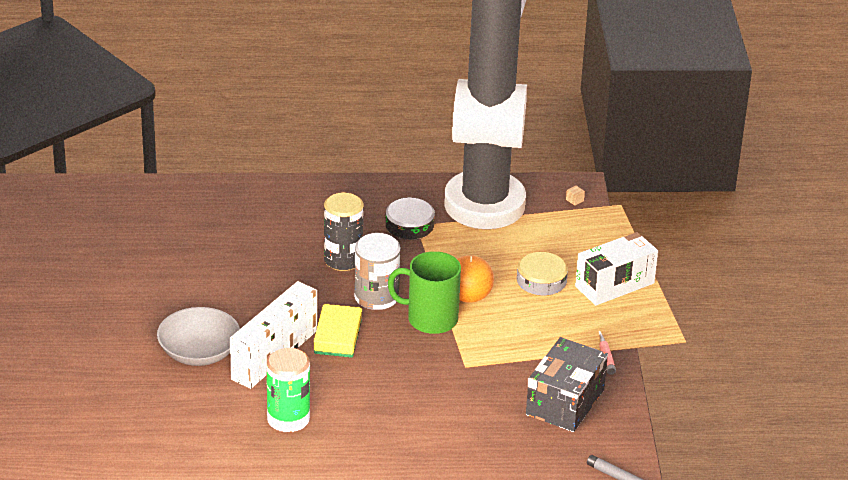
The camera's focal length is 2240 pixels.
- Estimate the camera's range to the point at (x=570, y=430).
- The camera sees the point at (x=570, y=430) at a depth of 3.49 meters.
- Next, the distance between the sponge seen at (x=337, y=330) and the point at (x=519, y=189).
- A straight line from the sponge seen at (x=337, y=330) to the point at (x=519, y=189) would be 0.50 meters long.
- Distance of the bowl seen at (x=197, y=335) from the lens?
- The distance between the camera and the bowl seen at (x=197, y=335) comes out to 3.65 meters.
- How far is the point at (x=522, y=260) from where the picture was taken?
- The point at (x=522, y=260) has a depth from the camera of 3.78 meters.
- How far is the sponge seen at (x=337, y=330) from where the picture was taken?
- The z-distance from the camera to the sponge seen at (x=337, y=330) is 3.63 meters.
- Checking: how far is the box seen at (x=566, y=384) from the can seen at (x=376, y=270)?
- Taking depth into account, the box seen at (x=566, y=384) and the can seen at (x=376, y=270) are 0.40 meters apart.
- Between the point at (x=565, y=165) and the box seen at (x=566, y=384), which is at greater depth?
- Between the point at (x=565, y=165) and the box seen at (x=566, y=384), the more distant from the lens is the point at (x=565, y=165).
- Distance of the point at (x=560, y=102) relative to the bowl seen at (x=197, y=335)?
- The straight-line distance between the bowl seen at (x=197, y=335) and the point at (x=560, y=102) is 2.25 meters.
